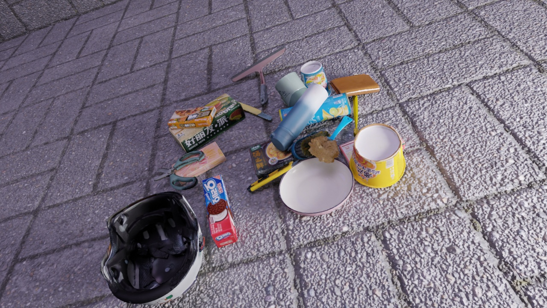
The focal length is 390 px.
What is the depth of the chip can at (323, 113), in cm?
119.8
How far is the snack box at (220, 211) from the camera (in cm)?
103.0
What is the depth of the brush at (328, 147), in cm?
107.9
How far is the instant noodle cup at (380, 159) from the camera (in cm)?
95.6
